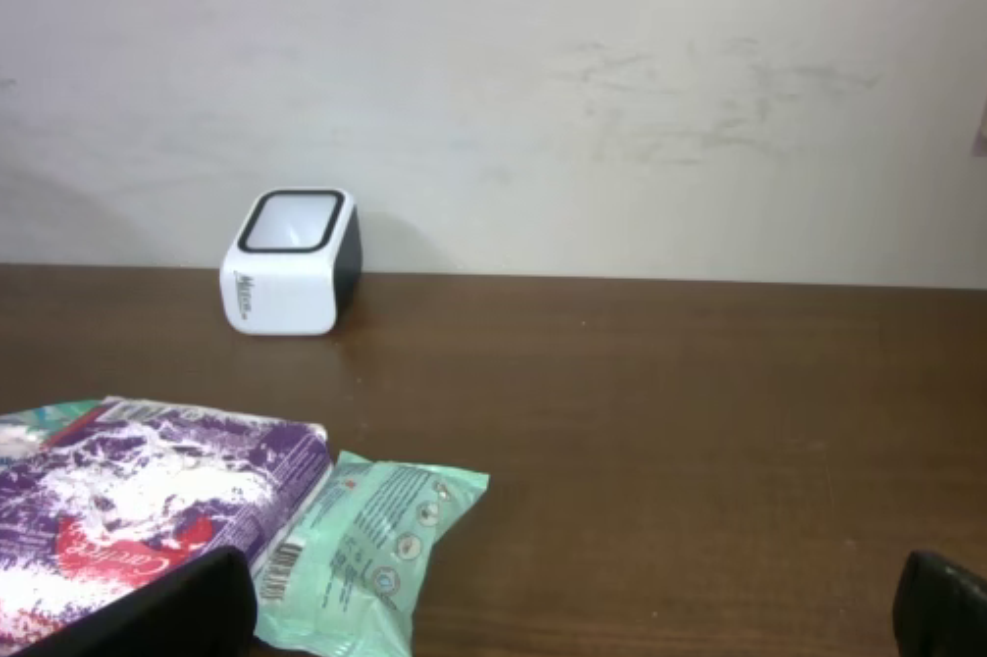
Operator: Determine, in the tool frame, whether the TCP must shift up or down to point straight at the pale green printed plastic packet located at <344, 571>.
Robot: Go down.
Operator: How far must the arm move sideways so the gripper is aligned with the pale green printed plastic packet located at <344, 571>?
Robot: My estimate is 3.6in left.
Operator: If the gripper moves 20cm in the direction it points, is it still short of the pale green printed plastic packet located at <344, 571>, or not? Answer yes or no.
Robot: No.
